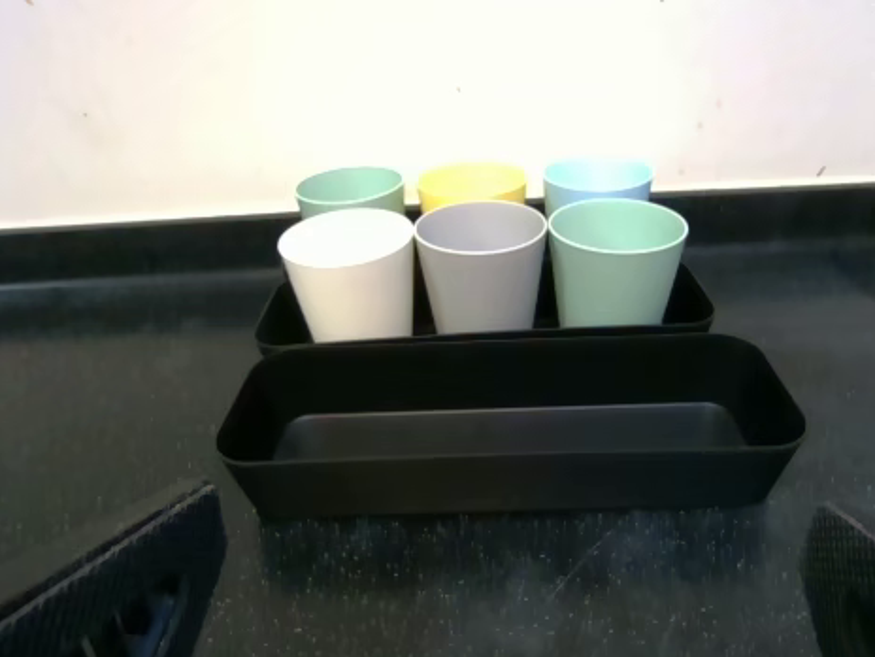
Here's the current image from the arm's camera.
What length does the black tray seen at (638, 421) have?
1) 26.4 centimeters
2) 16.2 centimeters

1

